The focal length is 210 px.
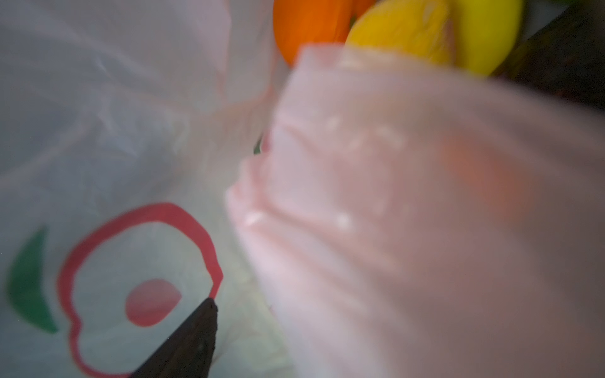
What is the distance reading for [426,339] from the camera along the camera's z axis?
11.8cm

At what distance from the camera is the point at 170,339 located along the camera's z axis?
0.069 meters

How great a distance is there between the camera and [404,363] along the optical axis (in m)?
0.078

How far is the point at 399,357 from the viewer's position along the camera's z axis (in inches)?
3.16

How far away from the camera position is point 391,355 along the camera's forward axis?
3.20 inches

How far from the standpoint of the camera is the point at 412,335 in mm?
69

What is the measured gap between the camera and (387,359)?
117 mm
